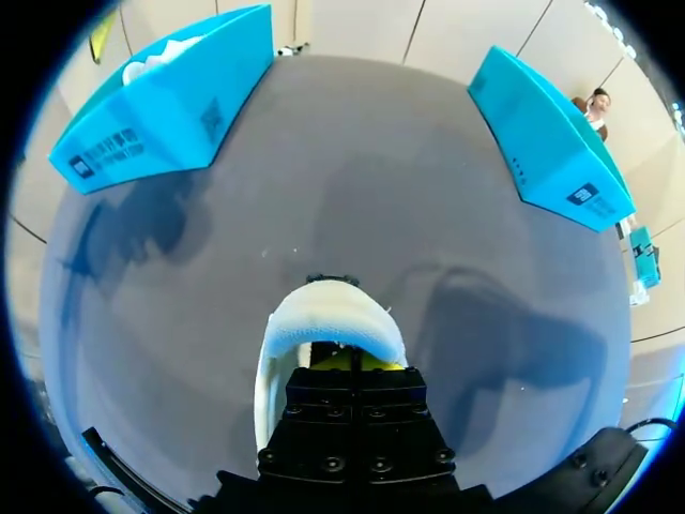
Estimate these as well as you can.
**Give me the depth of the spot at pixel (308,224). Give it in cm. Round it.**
The depth is 20 cm.

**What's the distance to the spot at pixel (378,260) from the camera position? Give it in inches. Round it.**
Around 8 in.

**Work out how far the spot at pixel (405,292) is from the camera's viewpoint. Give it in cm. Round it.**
Roughly 19 cm.

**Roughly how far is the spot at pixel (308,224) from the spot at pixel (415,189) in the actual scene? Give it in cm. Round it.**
Looks like 12 cm.

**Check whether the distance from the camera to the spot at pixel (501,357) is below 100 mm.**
nope

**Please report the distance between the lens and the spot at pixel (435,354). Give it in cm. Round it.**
Estimated at 18 cm.

